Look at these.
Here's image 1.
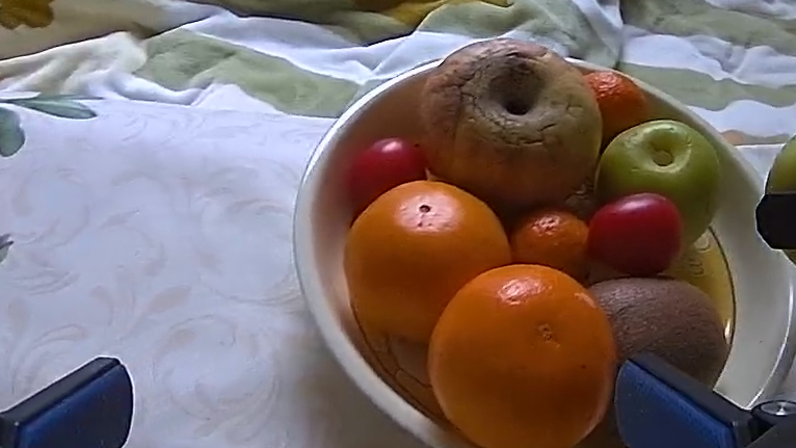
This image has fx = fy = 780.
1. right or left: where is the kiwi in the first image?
Right
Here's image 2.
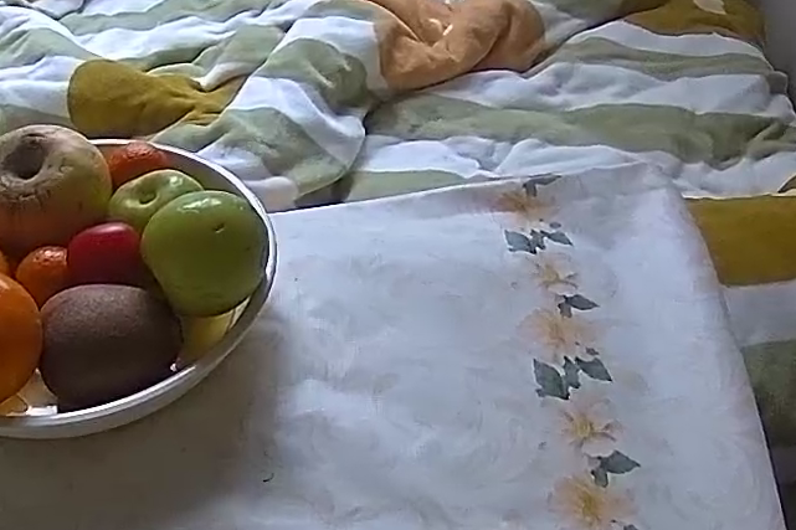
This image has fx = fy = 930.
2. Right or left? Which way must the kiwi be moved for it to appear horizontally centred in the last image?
Right
